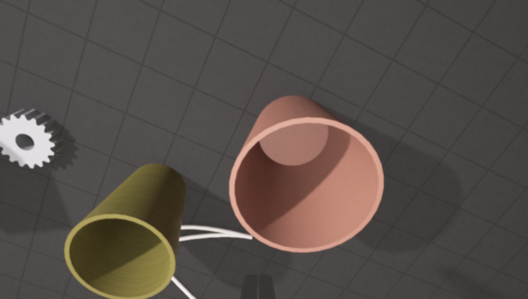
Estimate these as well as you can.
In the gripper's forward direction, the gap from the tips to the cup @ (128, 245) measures 108 millimeters.
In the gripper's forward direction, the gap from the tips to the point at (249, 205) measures 78 millimeters.
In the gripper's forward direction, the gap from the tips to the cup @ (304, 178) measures 133 millimeters.
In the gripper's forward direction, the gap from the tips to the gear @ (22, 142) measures 148 millimeters.
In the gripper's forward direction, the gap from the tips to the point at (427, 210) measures 158 millimeters.
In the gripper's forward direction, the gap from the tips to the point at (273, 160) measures 153 millimeters.
